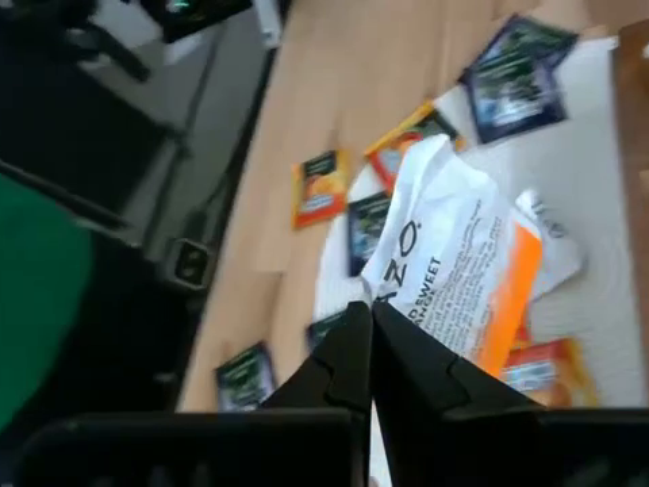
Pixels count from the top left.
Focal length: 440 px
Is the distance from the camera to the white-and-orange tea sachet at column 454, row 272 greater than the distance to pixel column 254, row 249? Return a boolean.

False

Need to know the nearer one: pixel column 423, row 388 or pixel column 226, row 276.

pixel column 423, row 388

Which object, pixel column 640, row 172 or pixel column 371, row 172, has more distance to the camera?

pixel column 371, row 172

